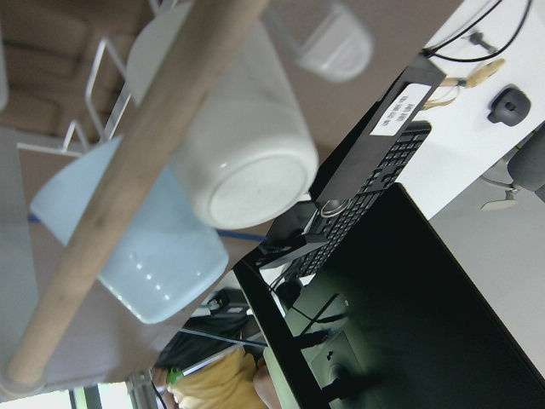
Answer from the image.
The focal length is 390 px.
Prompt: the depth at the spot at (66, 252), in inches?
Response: 5 in.

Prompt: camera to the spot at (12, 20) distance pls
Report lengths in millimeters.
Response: That's 218 mm.

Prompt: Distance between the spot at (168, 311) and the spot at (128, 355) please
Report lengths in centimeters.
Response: Close to 50 cm.

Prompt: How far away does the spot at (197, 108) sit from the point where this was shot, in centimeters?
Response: Looks like 10 cm.

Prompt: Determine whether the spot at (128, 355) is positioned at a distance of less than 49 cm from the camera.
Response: no

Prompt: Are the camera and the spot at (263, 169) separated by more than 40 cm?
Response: no

